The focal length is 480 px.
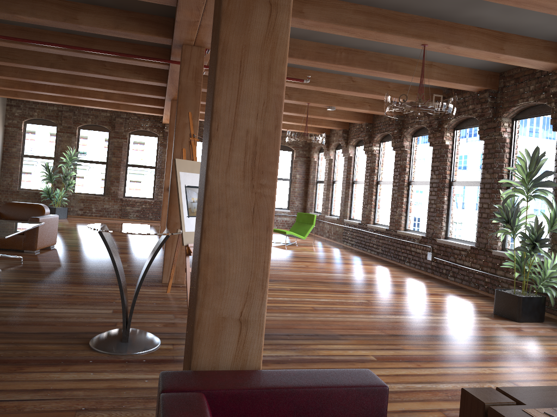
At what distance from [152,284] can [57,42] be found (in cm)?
393

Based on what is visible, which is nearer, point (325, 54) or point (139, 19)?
point (139, 19)

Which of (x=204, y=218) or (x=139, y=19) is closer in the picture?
(x=204, y=218)

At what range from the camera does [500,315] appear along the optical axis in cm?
592

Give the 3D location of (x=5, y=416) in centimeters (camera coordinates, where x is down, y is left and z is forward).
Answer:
(121, 144, 254)

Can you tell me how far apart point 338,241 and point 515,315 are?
7.63 meters

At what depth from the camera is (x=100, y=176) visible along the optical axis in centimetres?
1481

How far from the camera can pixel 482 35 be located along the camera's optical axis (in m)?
5.58

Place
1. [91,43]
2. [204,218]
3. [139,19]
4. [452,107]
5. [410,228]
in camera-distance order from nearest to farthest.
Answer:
[204,218]
[452,107]
[139,19]
[91,43]
[410,228]

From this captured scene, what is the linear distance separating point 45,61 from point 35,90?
304cm

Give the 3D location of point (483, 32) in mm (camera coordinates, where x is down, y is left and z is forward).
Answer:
(-1780, -2372, 5581)

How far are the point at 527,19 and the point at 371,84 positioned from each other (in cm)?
337

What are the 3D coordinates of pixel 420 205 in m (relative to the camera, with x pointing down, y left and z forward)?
(0.38, -2.84, 9.61)

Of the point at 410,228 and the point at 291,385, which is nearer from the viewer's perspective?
the point at 291,385

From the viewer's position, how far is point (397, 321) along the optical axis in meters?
5.22

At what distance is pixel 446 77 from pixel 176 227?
446cm

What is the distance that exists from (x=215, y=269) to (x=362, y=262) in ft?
26.9

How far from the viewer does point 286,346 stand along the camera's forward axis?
13.4ft

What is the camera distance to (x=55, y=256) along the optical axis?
751 cm

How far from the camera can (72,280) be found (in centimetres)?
589

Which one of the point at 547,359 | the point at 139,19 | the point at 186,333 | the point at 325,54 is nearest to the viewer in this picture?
the point at 186,333

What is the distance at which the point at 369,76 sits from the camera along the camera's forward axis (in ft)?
27.1

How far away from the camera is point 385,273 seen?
8577mm
